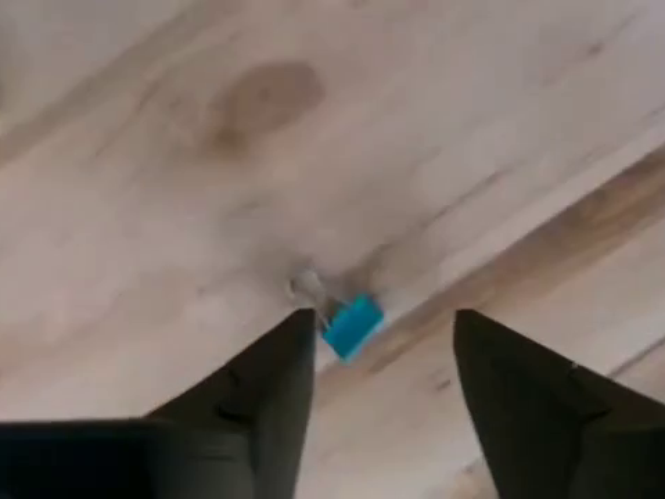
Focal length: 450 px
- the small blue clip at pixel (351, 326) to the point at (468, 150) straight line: 54mm.
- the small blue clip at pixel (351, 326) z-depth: 111mm.
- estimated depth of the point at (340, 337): 111mm.
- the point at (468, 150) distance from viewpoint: 114mm.
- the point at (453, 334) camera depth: 108mm.
